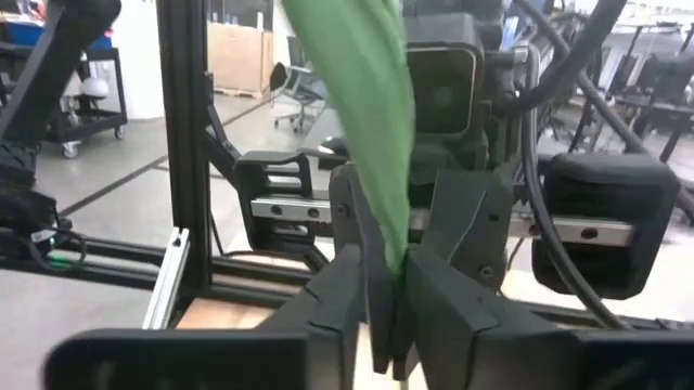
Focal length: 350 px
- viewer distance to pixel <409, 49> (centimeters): 15
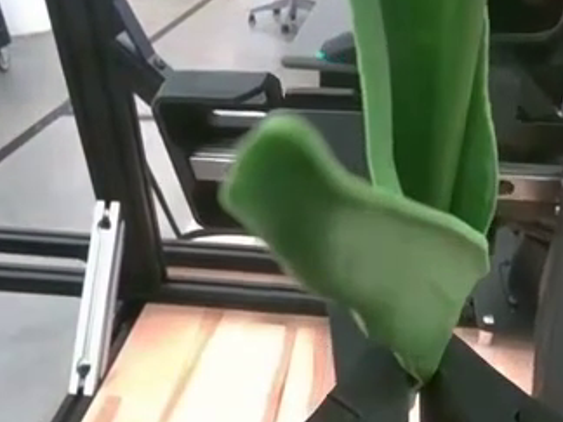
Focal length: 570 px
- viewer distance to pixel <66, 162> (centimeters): 263
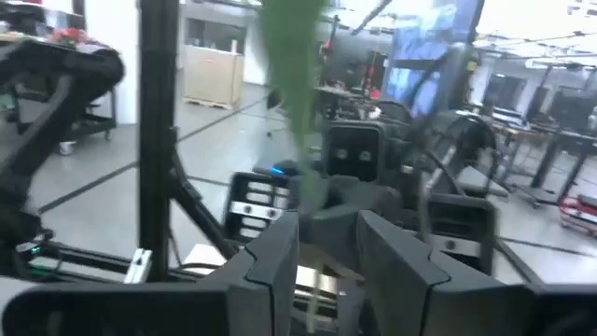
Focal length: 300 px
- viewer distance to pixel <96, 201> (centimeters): 225
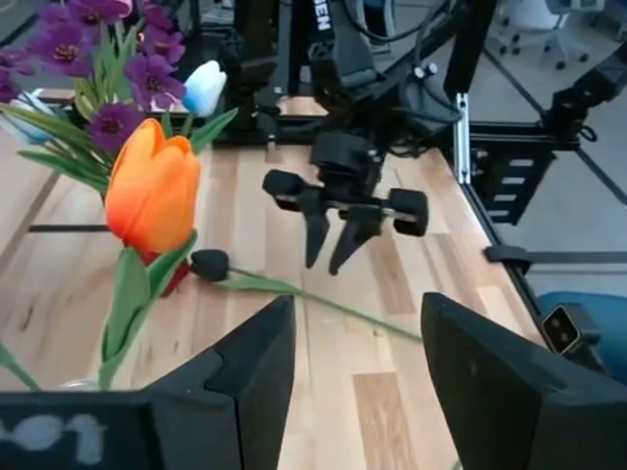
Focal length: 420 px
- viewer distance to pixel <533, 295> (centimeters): 53
